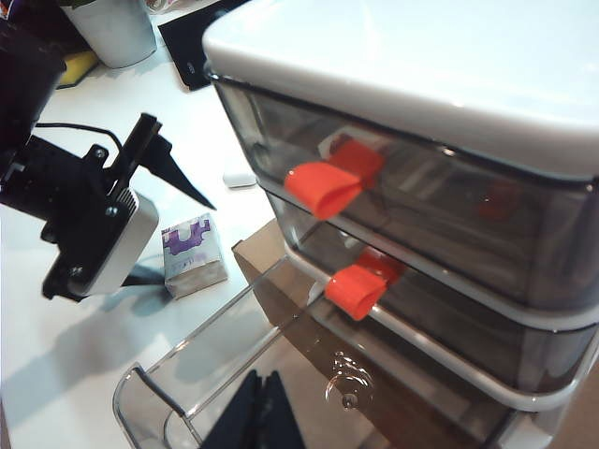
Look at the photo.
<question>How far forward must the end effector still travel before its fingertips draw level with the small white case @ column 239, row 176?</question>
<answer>0.382 metres</answer>
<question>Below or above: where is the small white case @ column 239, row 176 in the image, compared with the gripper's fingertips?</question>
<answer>above</answer>
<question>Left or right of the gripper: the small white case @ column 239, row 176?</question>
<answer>left</answer>
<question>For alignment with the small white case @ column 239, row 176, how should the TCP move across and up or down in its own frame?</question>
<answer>0.075 metres to the left; 0.128 metres down</answer>
